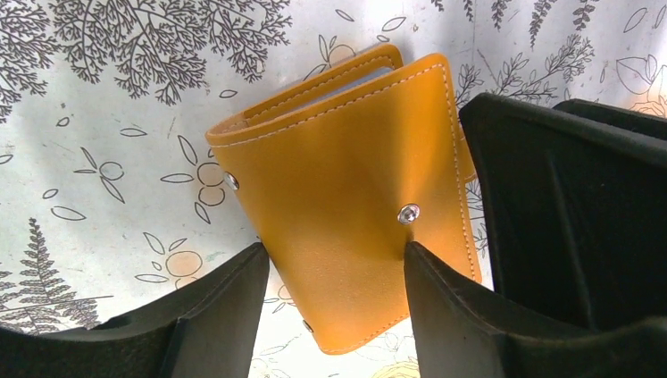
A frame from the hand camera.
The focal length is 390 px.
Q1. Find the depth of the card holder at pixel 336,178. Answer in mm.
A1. About 122 mm.

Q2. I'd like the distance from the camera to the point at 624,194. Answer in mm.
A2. The depth is 86 mm.

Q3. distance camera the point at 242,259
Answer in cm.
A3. The point at 242,259 sits about 12.2 cm away.

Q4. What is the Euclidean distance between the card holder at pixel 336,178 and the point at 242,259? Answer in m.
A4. Close to 0.039 m.

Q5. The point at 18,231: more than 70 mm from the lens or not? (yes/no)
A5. Yes.

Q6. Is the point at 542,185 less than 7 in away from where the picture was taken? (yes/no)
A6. Yes.

